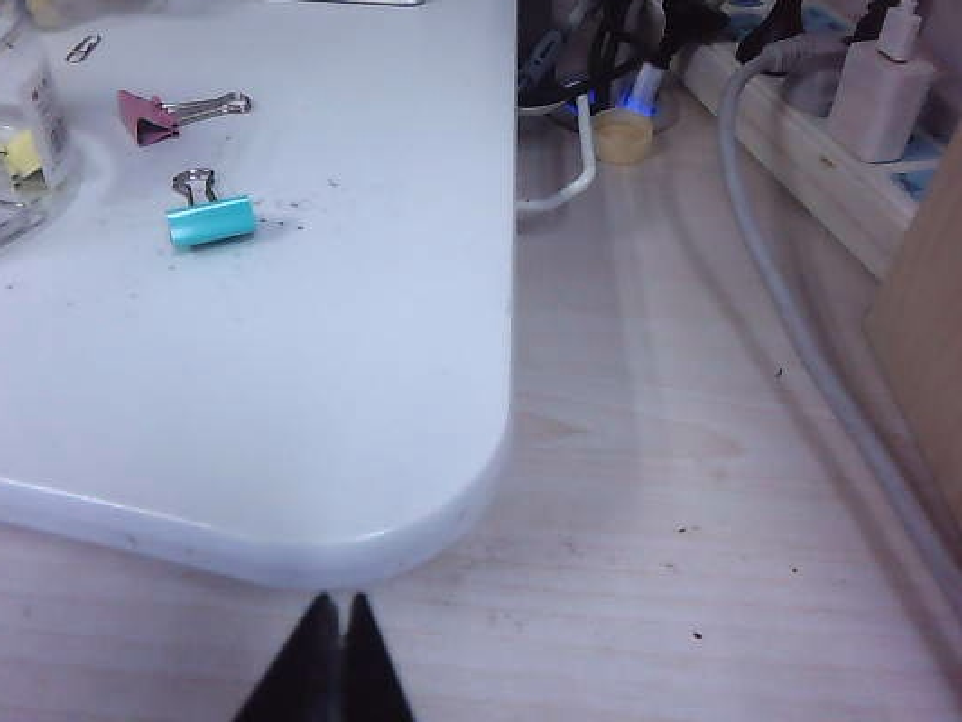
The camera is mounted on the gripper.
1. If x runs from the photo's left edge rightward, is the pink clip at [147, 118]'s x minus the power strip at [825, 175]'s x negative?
yes
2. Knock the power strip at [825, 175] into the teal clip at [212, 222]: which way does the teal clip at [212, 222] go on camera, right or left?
left
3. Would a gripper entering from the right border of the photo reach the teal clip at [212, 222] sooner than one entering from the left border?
no
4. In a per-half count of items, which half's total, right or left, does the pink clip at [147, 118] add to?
left
